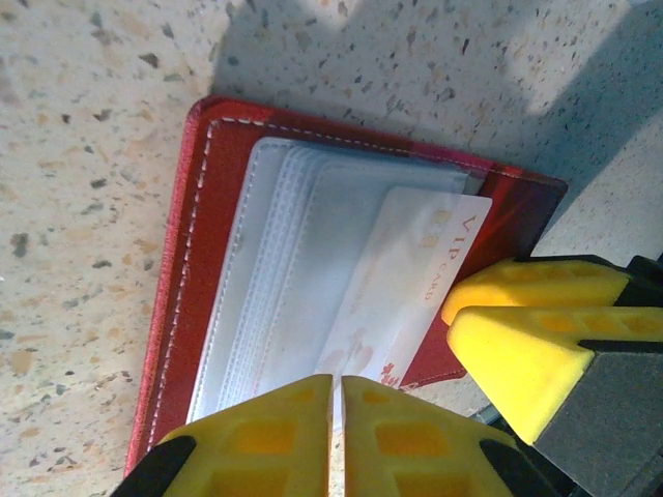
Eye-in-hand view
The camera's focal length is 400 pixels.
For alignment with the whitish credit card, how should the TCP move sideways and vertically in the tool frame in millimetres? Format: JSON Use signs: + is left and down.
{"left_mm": -23, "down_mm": -9}
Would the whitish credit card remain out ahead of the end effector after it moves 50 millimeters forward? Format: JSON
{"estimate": false}
